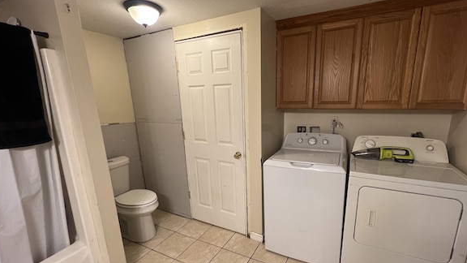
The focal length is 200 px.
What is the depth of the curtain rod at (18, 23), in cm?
122.9
